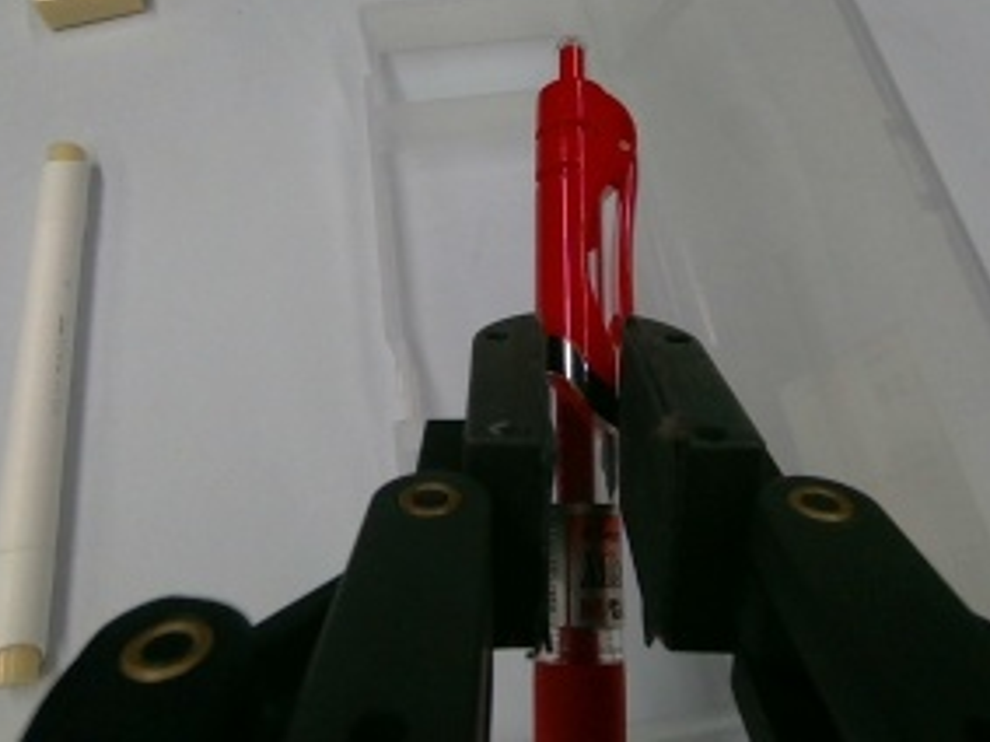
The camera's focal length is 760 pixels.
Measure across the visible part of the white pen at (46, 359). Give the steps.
True size ≈ 14.5 cm
Endpoints: (9, 683), (72, 144)
Size in the image = √((72 − 9)² + (683 − 144)²) = 543 px
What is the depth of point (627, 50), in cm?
22.6
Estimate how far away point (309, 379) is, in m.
0.204
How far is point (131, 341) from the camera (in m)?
0.208
